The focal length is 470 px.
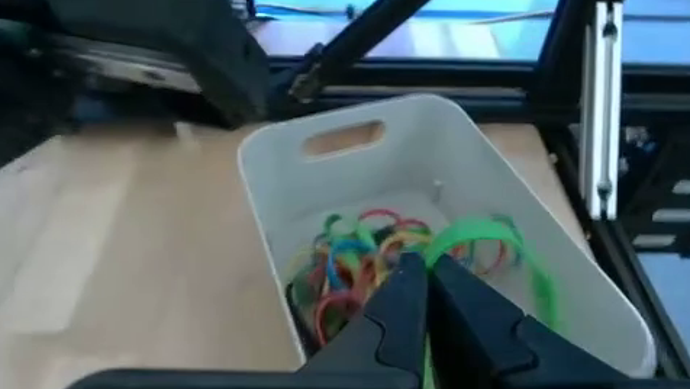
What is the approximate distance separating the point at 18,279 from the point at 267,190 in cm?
16.2

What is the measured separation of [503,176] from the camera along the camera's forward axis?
0.251m

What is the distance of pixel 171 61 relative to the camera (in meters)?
0.136

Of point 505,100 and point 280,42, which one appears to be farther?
point 280,42

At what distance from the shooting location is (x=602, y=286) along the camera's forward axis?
0.658 feet

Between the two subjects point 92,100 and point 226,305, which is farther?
point 92,100

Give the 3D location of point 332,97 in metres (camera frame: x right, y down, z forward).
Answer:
(-0.010, -0.081, 0.398)

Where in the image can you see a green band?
(486, 243)

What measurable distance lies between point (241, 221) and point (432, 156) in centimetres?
13.8

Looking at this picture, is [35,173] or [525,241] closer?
[525,241]

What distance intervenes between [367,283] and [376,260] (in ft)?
0.045

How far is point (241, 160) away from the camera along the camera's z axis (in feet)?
0.842

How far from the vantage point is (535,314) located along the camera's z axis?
0.830ft

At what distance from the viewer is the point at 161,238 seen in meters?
0.317

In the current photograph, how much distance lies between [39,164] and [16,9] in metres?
0.265

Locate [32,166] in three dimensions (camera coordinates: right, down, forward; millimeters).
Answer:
(-235, -21, 362)

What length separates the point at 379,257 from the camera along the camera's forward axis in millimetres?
264

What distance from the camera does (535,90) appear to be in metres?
0.387
